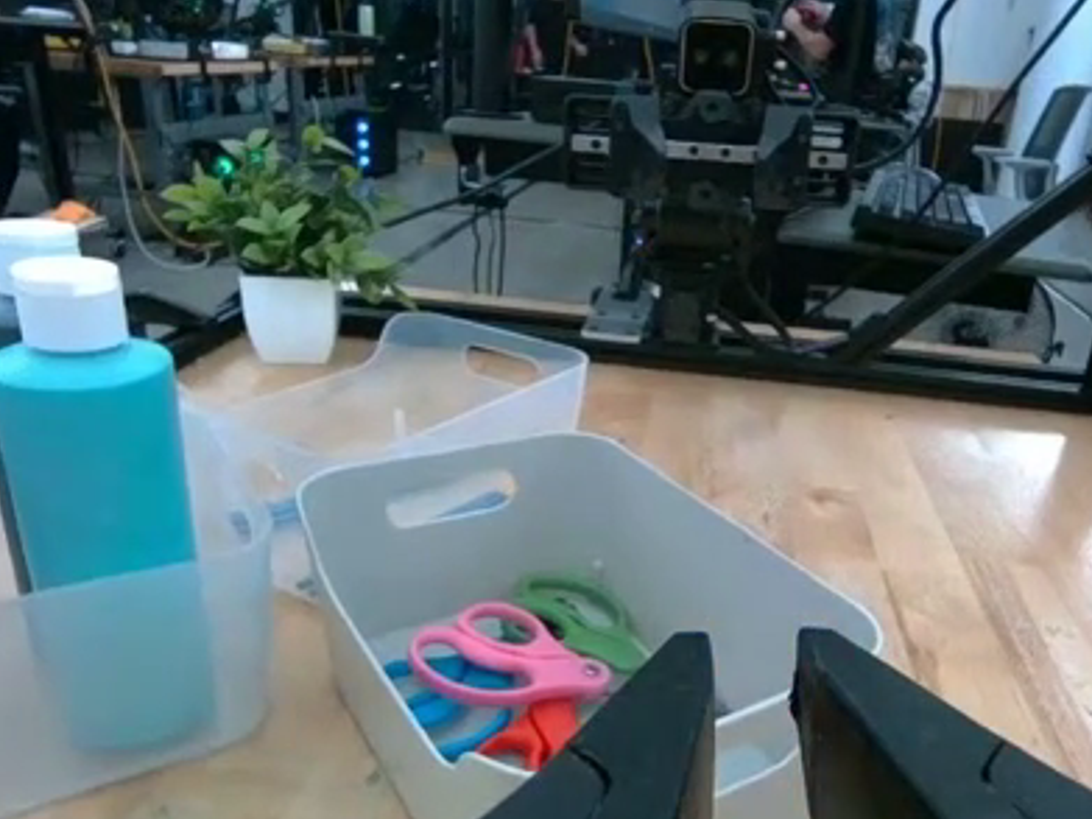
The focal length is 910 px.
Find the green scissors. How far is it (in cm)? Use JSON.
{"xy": [582, 613], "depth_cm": 40.8}
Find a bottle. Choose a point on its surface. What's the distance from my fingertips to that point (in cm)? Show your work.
Where the fingertips would meet: at (745, 660), depth ≈ 11.0 cm
Bottle: at (79, 384), depth ≈ 25.6 cm
Ahead = object depth − fingertip depth = 25.6 − 11.0 = 14.6 cm
Right of the fingertips ≈ -17.6 cm
Down from the fingertips ≈ -5.3 cm
Straight-line distance = √(ahead² + right² + down²) = √(14.6² + (-17.6)² + (-5.3)²) = 23.5 cm
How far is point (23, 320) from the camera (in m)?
0.259
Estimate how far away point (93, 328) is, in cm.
26.2
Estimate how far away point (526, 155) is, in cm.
110.0
